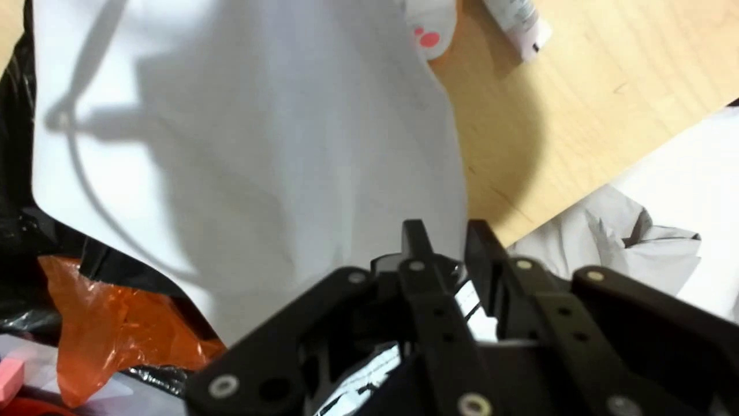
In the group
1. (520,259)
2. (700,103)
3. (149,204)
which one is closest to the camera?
(520,259)

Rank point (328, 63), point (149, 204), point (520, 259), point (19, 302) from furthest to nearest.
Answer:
point (19, 302) > point (149, 204) > point (328, 63) > point (520, 259)

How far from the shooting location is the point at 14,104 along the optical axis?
0.257m

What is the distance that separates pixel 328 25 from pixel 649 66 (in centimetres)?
19.9

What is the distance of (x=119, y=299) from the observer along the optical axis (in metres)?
0.314

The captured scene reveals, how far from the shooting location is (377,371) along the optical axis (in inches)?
14.73

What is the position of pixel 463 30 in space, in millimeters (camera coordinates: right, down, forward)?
(55, -107, 253)

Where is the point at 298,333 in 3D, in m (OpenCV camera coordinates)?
(-0.017, 0.028, 0.097)

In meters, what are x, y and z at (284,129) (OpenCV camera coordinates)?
(-0.046, -0.042, 0.225)

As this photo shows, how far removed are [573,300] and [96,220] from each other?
9.66 inches

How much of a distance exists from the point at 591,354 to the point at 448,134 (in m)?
0.135

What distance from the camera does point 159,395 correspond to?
391 mm

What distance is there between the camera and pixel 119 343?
33.4 cm

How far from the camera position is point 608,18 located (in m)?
0.247

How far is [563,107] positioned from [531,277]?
0.191 meters

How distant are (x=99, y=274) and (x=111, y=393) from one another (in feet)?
0.546

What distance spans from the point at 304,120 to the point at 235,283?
11.1cm

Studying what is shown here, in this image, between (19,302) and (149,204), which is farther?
(19,302)

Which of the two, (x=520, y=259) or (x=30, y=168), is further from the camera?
(x=30, y=168)

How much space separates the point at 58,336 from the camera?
336 millimetres

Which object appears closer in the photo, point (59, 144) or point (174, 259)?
point (59, 144)

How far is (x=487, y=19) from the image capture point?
0.250 metres

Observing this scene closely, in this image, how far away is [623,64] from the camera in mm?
260
